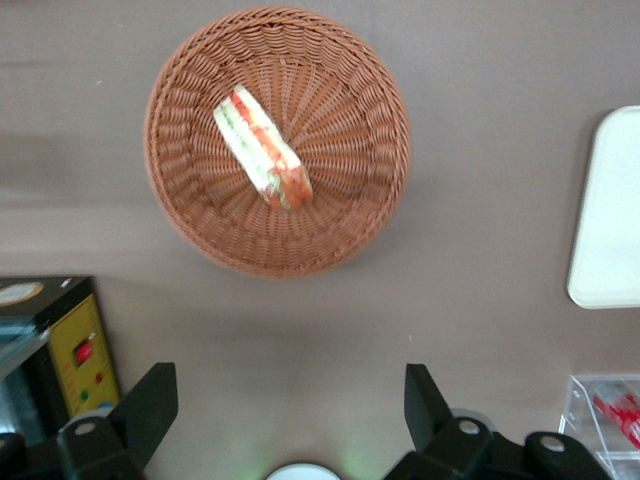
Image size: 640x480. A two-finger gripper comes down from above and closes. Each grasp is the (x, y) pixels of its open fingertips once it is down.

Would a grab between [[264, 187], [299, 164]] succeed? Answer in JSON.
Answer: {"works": false, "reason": "too_narrow"}

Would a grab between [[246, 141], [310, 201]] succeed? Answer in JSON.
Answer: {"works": false, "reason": "slips"}

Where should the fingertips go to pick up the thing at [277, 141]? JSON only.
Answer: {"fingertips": [[241, 178], [299, 141]]}

